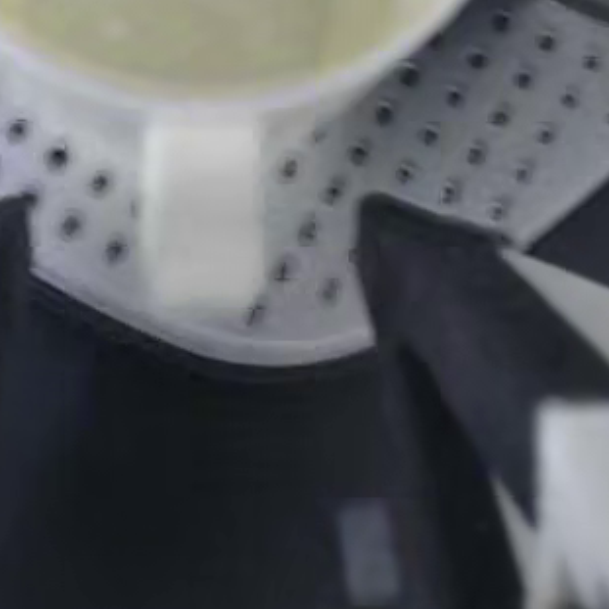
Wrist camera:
From the camera's own point of view, is the handle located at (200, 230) toward its right or left?

Left.

If this image were split down the middle into two tiles, which tile would lack the handle, left or right?

Right.

